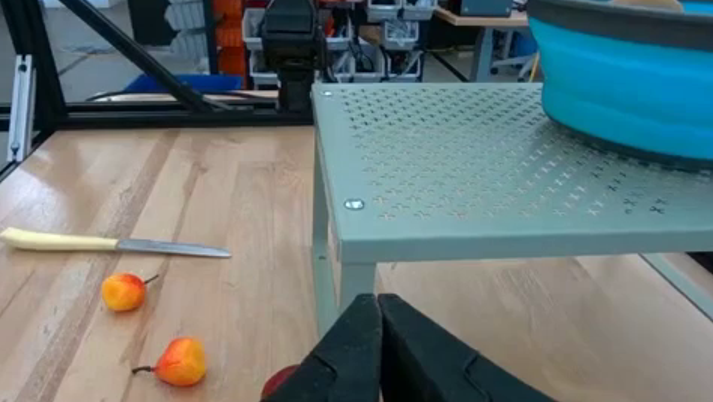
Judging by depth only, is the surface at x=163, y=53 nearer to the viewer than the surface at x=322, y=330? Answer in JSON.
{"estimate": false}

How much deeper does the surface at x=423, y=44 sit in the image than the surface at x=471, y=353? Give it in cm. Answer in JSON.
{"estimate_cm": 226.2}

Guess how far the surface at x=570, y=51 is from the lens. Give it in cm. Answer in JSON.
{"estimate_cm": 27.0}

